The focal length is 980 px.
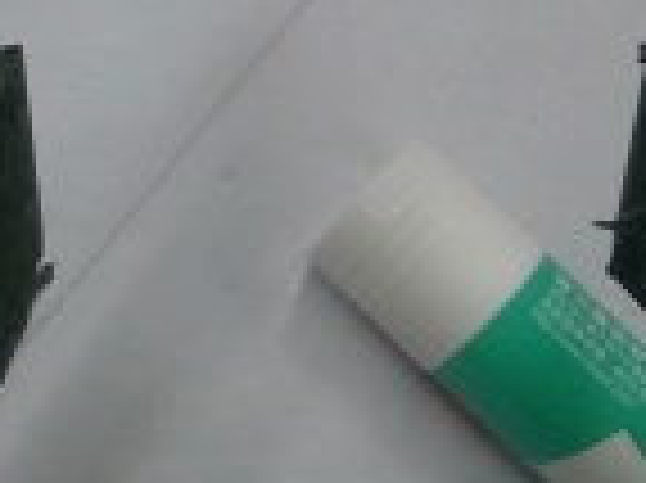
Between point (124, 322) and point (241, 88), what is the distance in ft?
0.150

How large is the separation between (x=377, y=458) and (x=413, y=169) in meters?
0.046

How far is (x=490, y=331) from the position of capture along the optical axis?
140 mm

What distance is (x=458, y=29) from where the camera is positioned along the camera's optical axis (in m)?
0.181

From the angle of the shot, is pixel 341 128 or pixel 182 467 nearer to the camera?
pixel 182 467

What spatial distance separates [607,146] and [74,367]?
0.334 ft

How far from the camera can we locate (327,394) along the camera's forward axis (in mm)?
156

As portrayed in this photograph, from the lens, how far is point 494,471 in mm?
158

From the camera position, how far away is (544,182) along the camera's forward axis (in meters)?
0.175

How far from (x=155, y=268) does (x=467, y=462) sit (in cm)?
5.8

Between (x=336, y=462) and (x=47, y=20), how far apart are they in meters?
0.088

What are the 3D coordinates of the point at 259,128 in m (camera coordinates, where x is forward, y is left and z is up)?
(0.167, 0.011, 0.019)

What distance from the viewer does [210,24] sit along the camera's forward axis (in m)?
0.171

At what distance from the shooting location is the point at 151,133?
0.534 ft

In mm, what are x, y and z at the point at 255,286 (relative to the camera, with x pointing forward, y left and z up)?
(158, 11, -7)

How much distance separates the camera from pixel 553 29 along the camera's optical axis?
18.6cm

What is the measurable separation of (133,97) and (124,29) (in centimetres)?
1.3

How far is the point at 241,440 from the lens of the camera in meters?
0.150

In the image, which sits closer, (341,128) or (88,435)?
(88,435)

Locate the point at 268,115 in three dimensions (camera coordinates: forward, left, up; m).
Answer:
(0.168, 0.010, 0.022)
